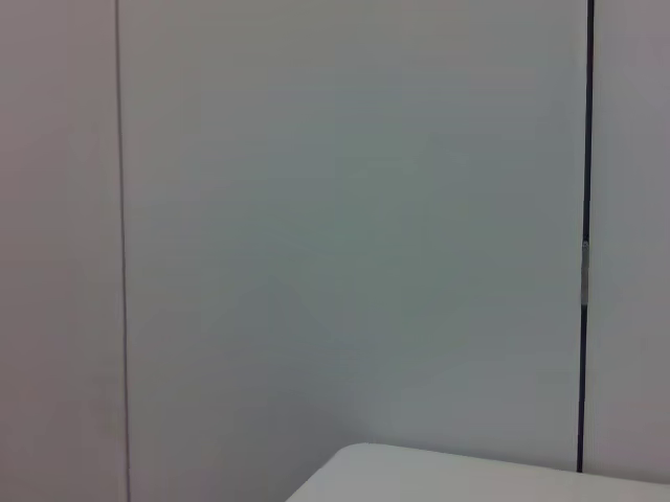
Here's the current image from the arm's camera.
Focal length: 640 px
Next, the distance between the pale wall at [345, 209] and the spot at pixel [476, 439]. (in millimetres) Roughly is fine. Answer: 201
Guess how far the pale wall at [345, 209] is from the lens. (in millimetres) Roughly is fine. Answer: 500
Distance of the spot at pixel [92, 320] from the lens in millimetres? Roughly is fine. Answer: 595
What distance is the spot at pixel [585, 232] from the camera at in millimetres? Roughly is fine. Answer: 443
